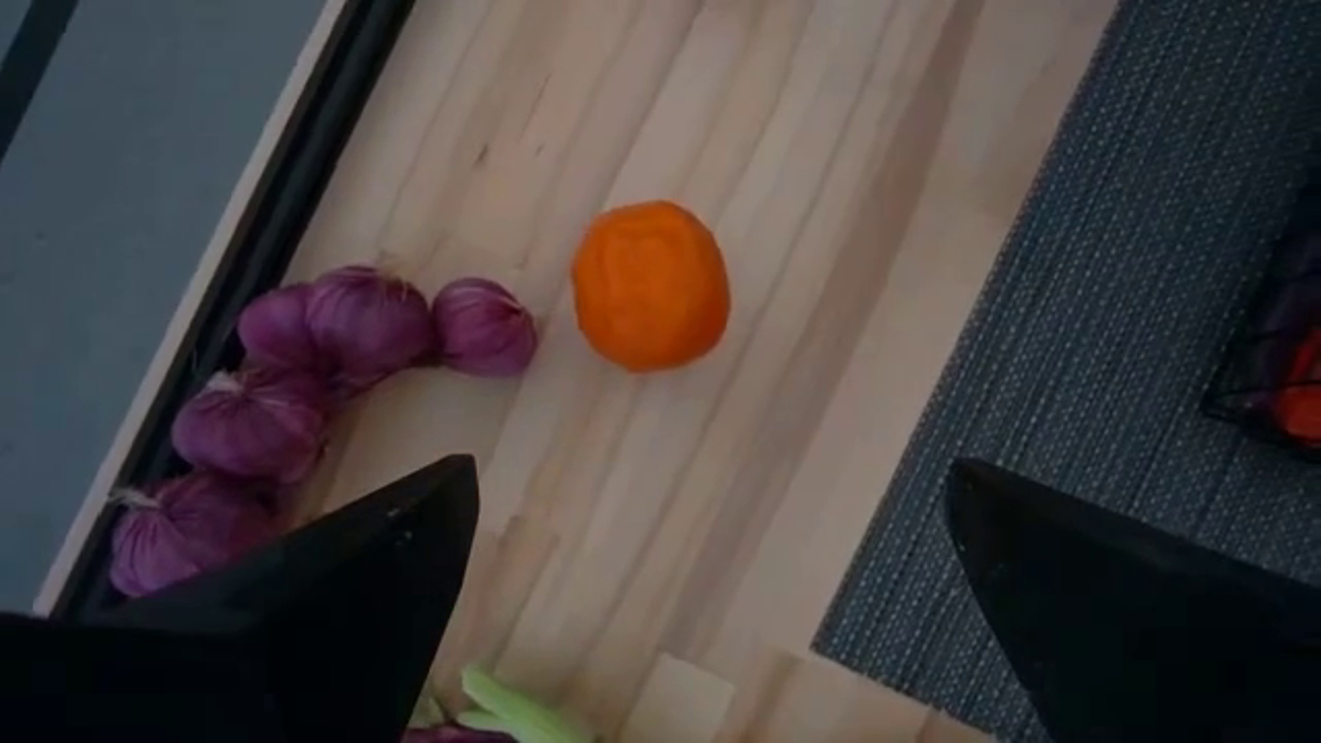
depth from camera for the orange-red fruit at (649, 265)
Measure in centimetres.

26.7 cm

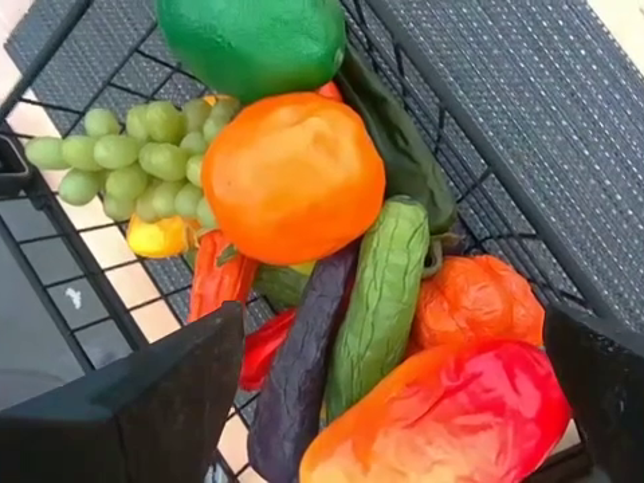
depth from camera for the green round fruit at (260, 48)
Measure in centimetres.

16.5 cm

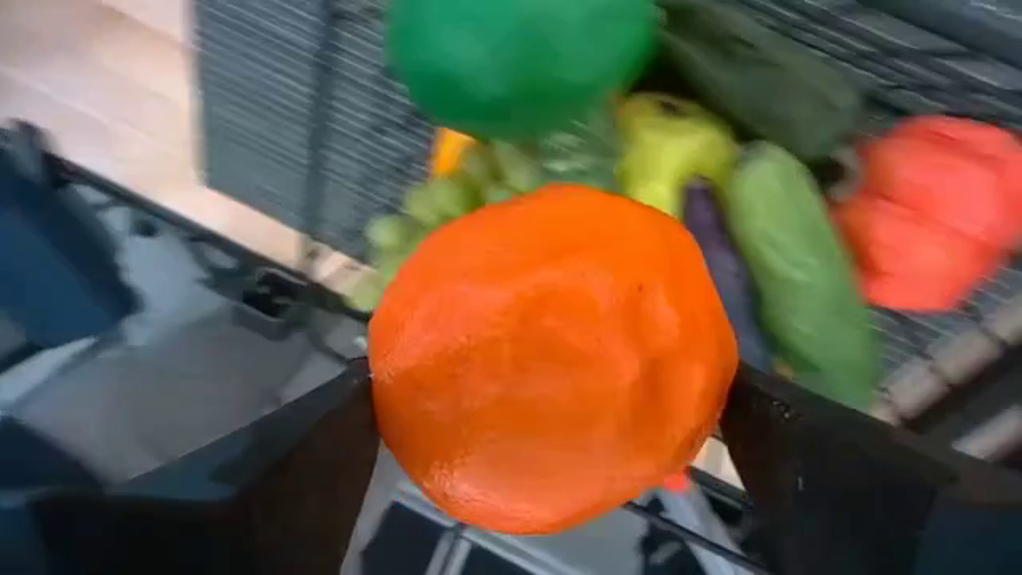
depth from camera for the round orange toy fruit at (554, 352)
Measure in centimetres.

8.3 cm

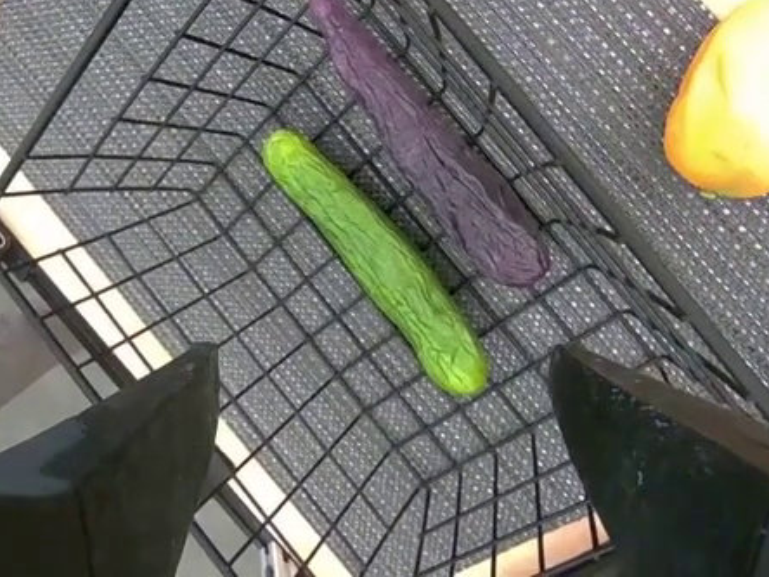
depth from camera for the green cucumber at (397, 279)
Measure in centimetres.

28.2 cm

